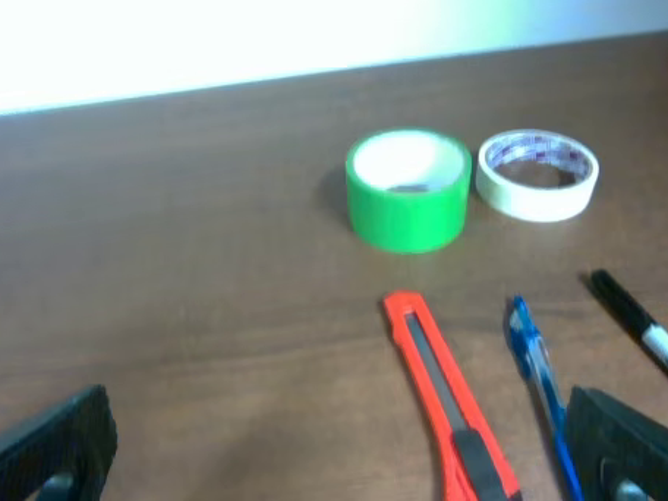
1. In standard image coordinates, where y grows downward, which of the red box cutter or the green tape roll has the smaller y value?
The green tape roll.
2. To close the sideways distance to the green tape roll, should the arm shift left or right as seen by the wrist camera?
Right.
3. If this image were displayed normally, would the red box cutter show up on the right or left half?
Right.
4. If a level laser beam moves downward across the image from its top, which of the red box cutter or the green tape roll does it cross first?
The green tape roll.
